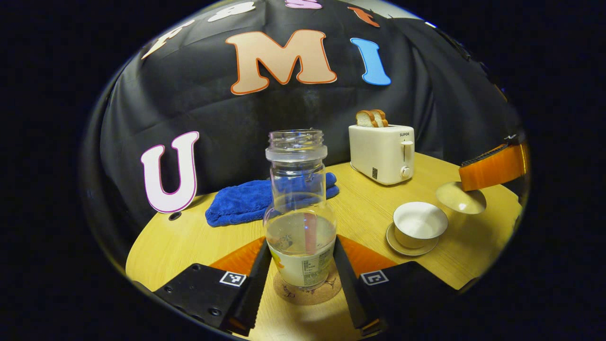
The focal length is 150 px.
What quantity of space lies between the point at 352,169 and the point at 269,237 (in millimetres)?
444

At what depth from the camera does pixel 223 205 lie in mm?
307

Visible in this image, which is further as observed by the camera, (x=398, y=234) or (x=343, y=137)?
(x=343, y=137)

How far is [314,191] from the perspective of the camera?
9.6cm

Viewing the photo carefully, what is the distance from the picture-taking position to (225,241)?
24.0 cm

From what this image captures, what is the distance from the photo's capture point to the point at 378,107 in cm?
49.2

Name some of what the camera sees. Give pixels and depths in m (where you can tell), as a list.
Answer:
- water bottle (299, 213)
- teacup (420, 226): 0.156 m
- white toaster (382, 151): 0.317 m
- folded blue towel (251, 203): 0.310 m
- lid (460, 197)
- round wooden table (440, 175)

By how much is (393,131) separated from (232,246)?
16.92 inches

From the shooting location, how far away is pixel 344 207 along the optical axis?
297 millimetres

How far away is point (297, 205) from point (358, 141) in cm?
36.5

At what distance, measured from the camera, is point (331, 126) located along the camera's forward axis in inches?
19.46

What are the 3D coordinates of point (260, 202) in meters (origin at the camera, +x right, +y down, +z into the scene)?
(-0.093, 0.074, 0.313)

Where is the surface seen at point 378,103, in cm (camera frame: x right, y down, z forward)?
(29.3, -30.3, 48.4)

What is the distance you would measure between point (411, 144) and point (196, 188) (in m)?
0.62

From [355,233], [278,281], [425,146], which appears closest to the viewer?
[278,281]

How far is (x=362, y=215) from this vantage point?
0.856 feet

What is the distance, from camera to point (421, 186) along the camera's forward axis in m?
0.32

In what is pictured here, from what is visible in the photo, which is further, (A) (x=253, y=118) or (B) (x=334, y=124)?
(B) (x=334, y=124)
